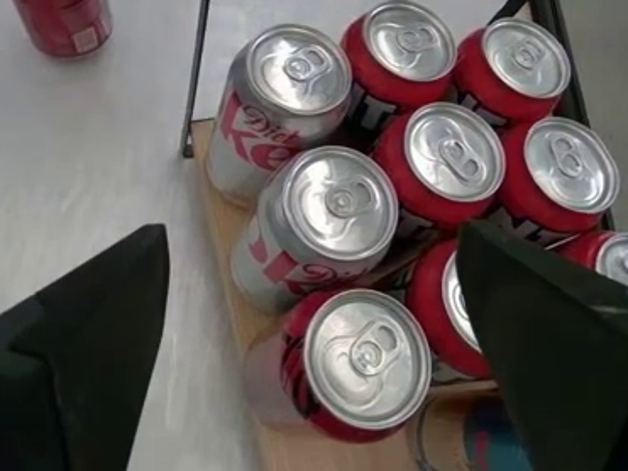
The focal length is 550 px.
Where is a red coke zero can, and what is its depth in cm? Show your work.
Position in the image: (512, 72)
Opposite edges: (461, 42), (558, 101)
Span in the image = √((558 − 461)² + (101 − 42)²) = 114 px
Real span ≈ 6.2 cm
Distance = focal length × real span ÷ span in the image = 550 × 6.2 ÷ 114 = 29.9 cm
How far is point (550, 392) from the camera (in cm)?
8.0
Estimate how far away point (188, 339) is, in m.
0.38
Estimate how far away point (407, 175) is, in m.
0.27
